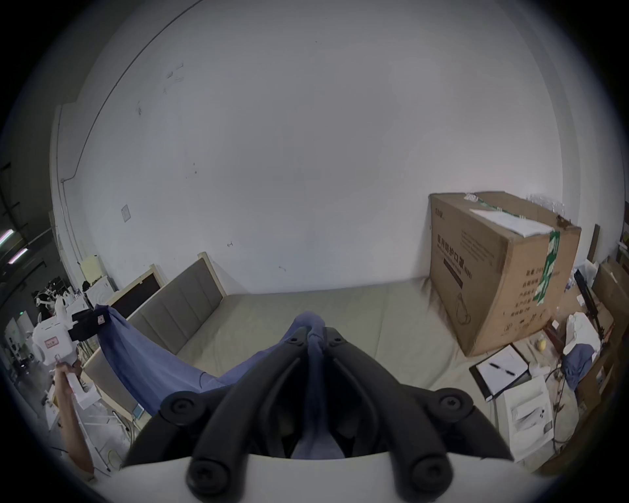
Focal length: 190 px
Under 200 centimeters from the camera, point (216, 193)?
Yes
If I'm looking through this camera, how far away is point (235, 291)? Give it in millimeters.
1367 millimeters
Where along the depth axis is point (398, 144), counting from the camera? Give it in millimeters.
763 millimeters
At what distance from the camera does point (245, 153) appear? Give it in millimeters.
915 millimeters
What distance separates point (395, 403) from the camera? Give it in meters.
0.044 meters
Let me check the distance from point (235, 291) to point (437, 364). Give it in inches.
54.5 inches
